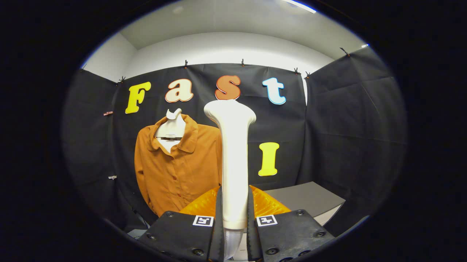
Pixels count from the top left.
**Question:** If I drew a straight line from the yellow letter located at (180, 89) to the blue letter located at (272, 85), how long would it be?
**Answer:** 75.0cm

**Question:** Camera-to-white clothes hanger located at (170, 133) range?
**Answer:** 43.0cm

